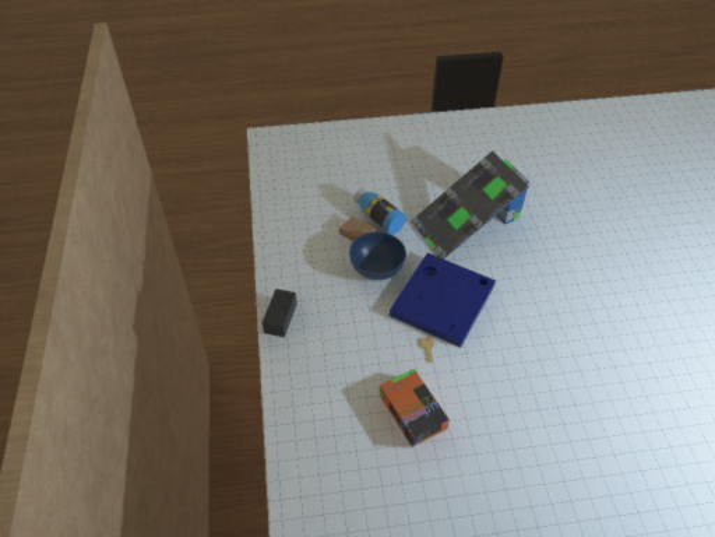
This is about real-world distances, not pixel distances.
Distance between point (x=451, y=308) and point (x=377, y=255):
16.7 cm
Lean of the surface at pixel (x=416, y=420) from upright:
90 degrees
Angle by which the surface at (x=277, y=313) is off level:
1 degree
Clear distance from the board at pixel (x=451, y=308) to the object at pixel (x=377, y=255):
2.1 cm
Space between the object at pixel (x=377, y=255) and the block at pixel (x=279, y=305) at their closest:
10.4 cm
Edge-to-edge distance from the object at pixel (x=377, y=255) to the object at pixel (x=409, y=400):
17.4 cm
